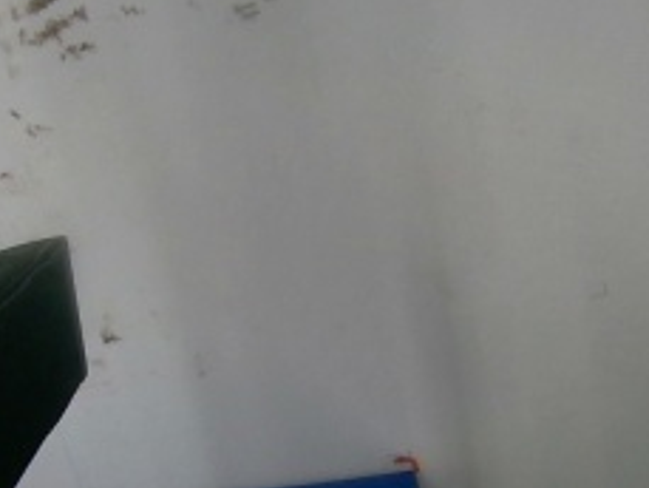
depth of point (242, 4) = 22.1 cm
point (341, 322) observed depth = 24.6 cm
point (259, 296) to point (242, 4) dist = 11.1 cm
point (500, 228) depth (from camera) = 22.8 cm
point (196, 387) to point (477, 55) straight line = 17.3 cm
Euclidean point (341, 322)–point (500, 228) = 7.1 cm
